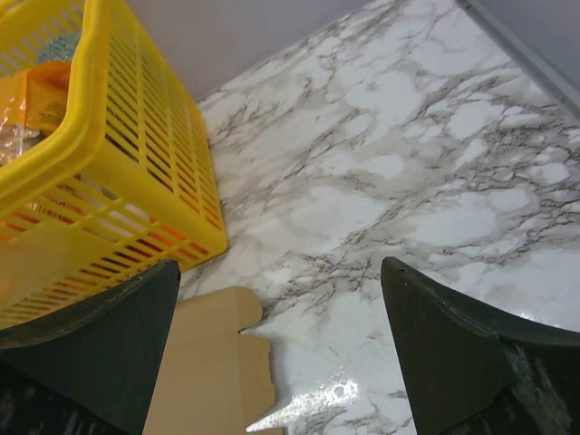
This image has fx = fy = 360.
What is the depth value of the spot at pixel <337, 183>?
0.410 m.
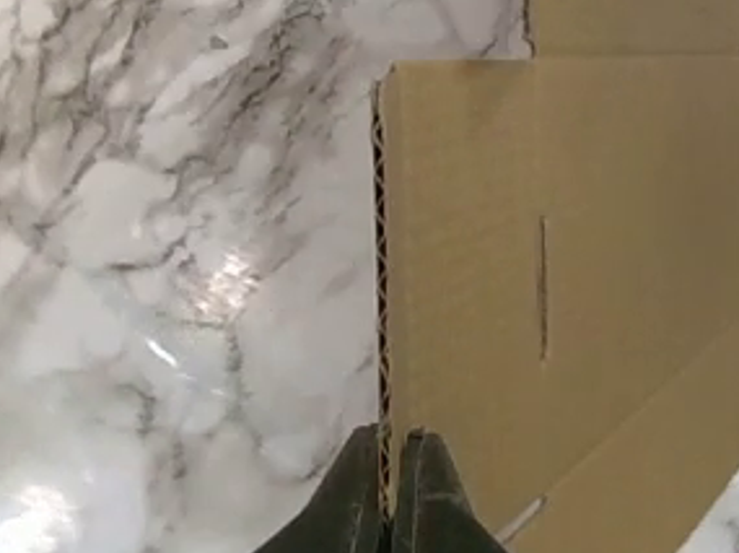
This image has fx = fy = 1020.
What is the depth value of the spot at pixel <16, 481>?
0.334 m.
